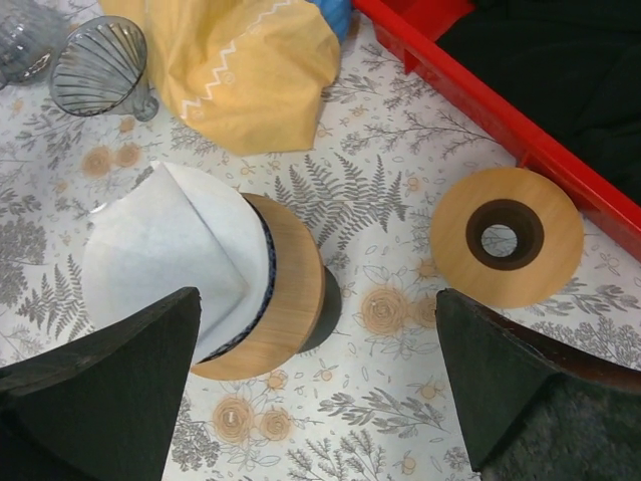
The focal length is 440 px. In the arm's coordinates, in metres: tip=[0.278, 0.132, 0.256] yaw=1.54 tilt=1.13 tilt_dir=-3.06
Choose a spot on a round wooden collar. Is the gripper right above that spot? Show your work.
Round wooden collar: pixel (278, 336)
Spot straight below the gripper: (385, 331)
Gap right in the image ≈ -0.050 m
Gap up in the image ≈ -0.009 m
Image right, in the arm's axes = (cos(yaw), sin(yaw)) = (cos(1.54), sin(1.54)) = (0.031, 1.000)
Image up, in the arm's axes = (-sin(yaw), cos(yaw)) = (-1.000, 0.031)
Move = gap right × image right + gap up × image up = -0.050 × (0.031, 1.000) + (-0.009) × (-1.000, 0.031) = (0.007, -0.050) m
New position = tip + move = (0.278, 0.132) + (0.007, -0.050) = (0.285, 0.082) m
Length of the move = √(0.007² + (-0.050)²) = 0.050 m
Lined up (within 0.02 m)? 0.050 ≥ 0.02, so no
